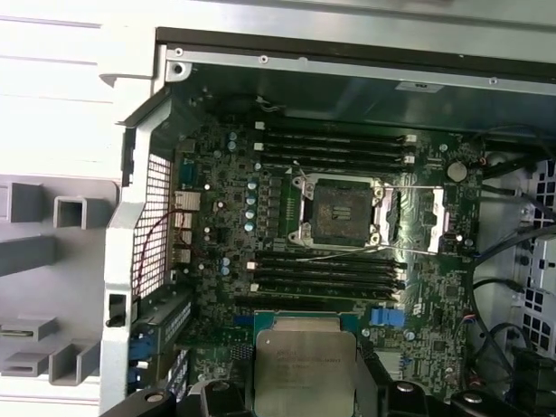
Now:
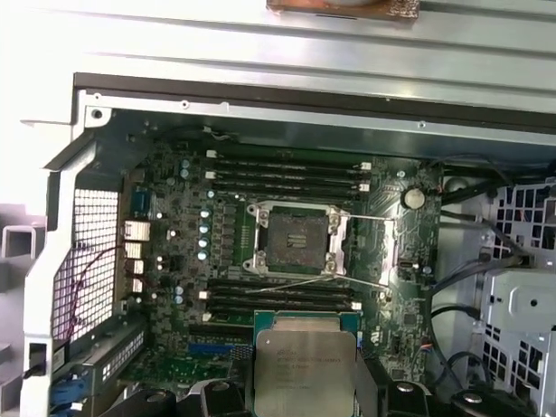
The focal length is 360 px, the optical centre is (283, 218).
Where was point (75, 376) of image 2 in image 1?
[141, 335]
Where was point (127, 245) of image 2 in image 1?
[178, 215]
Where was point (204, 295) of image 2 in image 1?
[252, 265]
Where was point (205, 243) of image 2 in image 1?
[252, 215]
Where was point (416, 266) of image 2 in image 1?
[459, 238]
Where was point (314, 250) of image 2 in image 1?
[358, 222]
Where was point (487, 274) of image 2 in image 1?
[538, 239]
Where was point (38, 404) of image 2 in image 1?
[118, 355]
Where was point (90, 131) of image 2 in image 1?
[168, 87]
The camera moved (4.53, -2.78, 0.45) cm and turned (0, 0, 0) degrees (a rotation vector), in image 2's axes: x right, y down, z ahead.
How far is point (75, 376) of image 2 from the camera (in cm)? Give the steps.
Match in image 1: (141, 335)
Lens distortion: small
Without the rotation = (141, 335) rotated by (0, 0, 0) degrees = (141, 335)
Disparity in x = 141 - 75 = 66 px
Pixels from centre = 141 - 283 = -142 px
Depth = (focal length * move right - pixels from centre * move ahead) / disparity = (360 * 4.53 - (-142) * 0.45) / 66 = (1630.8 - (-63.9)) / 66 = 1694.7 / 66 = 25.7 cm
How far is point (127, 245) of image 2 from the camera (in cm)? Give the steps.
Match in image 1: (178, 215)
Lens distortion: small
Without the rotation = (178, 215) rotated by (0, 0, 0) degrees = (178, 215)
Disparity in x = 178 - 127 = 51 px
Pixels from centre = 178 - 283 = -105 px
Depth = (focal length * move right - pixels from centre * move ahead) / disparity = (360 * 4.53 - (-105) * 0.45) / 51 = (1630.8 - (-47.25)) / 51 = 1678.05 / 51 = 32.9 cm
